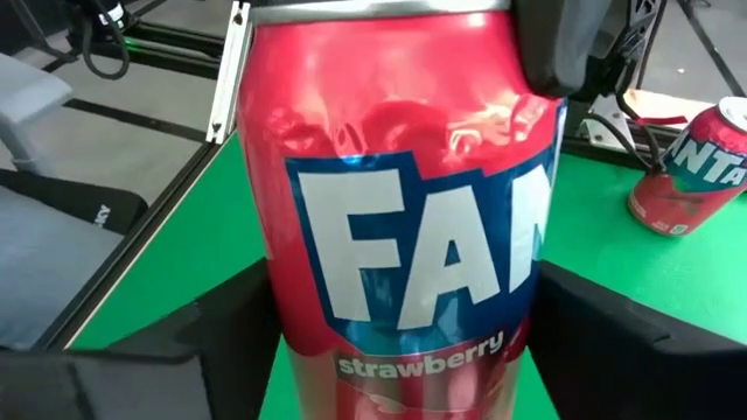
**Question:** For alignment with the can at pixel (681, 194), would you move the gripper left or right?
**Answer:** right

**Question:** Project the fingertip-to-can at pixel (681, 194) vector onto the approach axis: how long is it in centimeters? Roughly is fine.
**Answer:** 22 cm

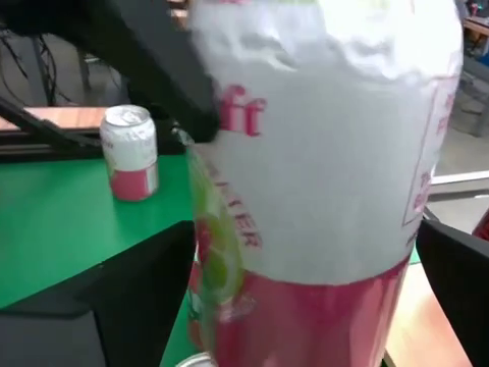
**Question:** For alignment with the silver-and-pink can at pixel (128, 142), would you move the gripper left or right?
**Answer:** left

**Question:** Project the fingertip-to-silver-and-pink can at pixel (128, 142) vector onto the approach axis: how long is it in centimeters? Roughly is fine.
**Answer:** 30 cm

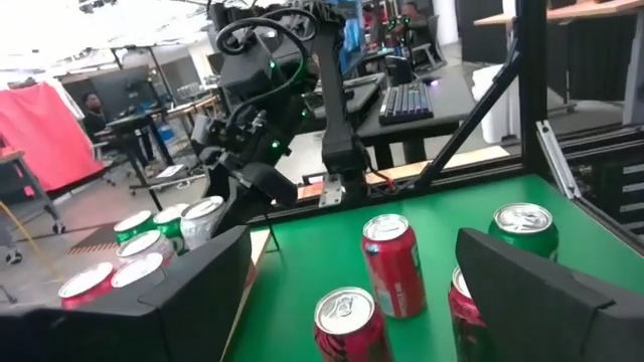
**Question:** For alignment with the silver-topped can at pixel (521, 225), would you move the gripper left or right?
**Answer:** right

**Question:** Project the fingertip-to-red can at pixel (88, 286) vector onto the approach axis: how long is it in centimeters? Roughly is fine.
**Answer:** 19 cm

